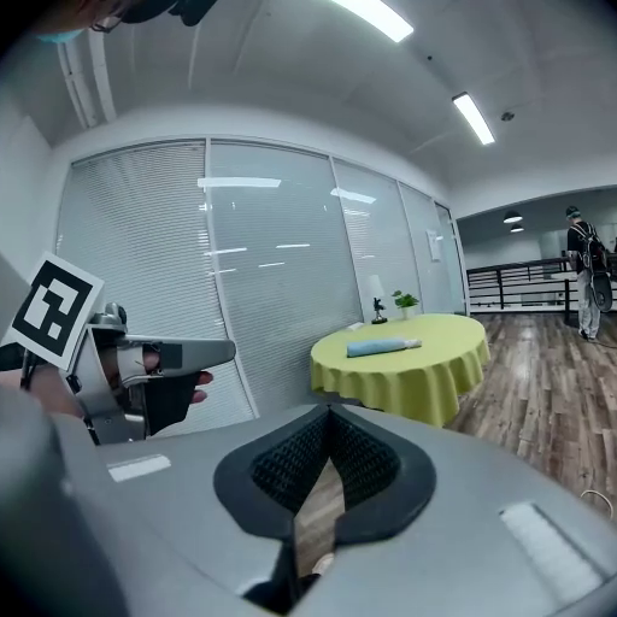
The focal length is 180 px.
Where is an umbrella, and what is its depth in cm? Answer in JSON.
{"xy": [385, 348], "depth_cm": 78.8}
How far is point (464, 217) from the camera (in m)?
3.17
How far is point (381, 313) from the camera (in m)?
1.82
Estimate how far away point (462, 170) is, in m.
2.83
